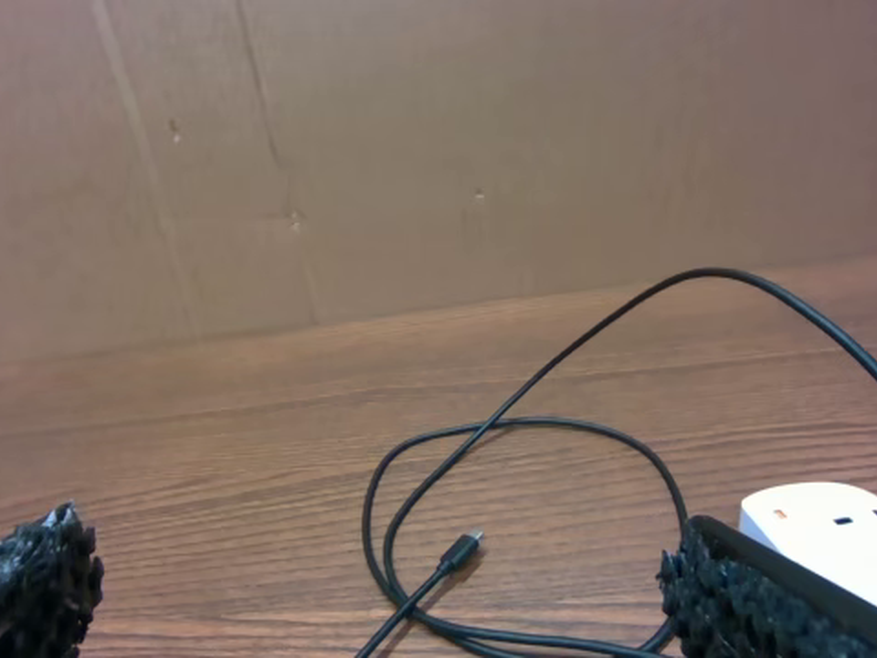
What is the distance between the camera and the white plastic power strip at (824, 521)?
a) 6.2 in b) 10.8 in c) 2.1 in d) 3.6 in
b
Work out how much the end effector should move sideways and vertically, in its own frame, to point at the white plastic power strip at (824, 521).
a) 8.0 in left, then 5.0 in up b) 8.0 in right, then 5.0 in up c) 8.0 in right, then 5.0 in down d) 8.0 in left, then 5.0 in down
c
